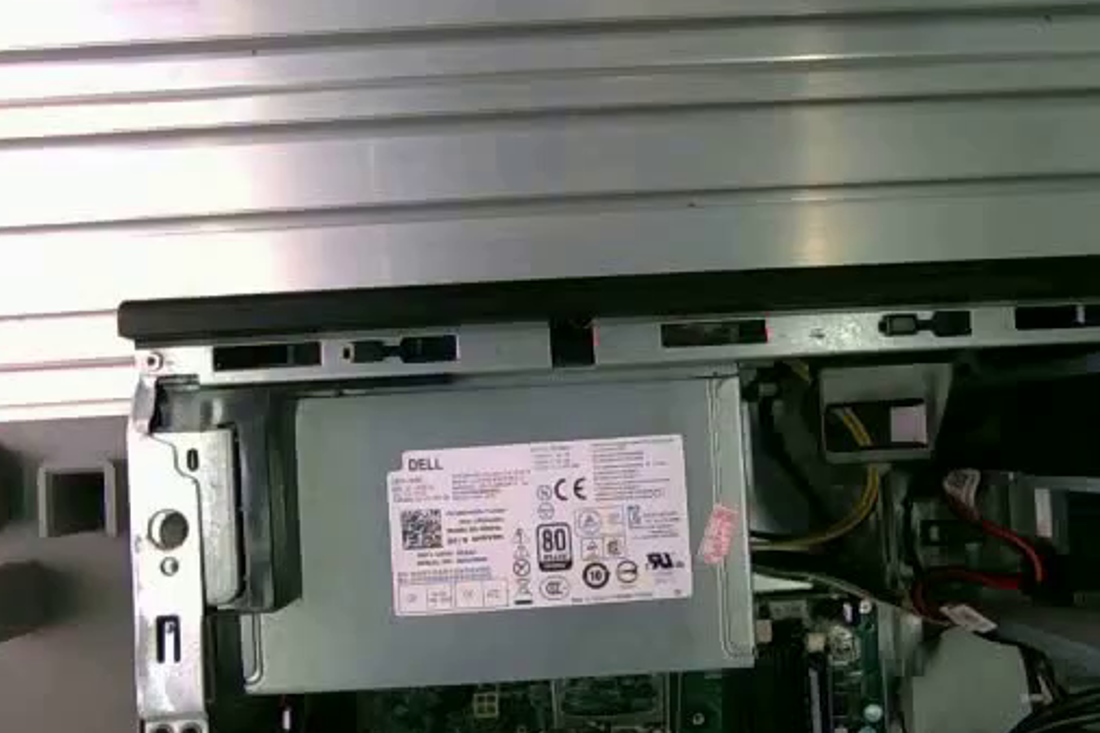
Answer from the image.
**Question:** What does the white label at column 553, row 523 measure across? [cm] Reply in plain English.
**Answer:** 4.2 centimeters

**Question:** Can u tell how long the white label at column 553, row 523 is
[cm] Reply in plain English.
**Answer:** Roughly 7.7 centimeters.

